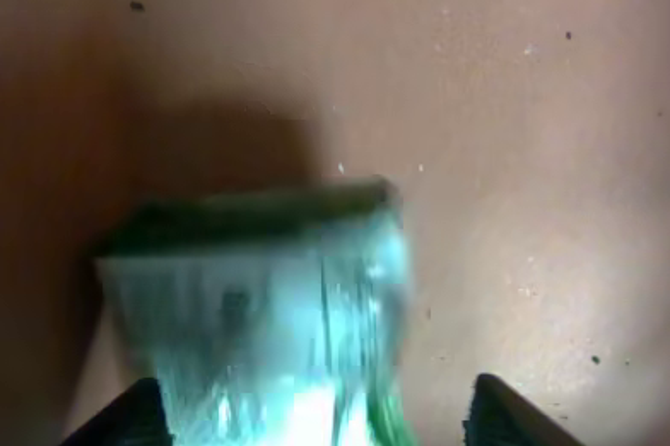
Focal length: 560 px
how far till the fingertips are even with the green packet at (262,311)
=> Approx. 0.5 inches
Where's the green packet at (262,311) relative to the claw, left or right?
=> Left
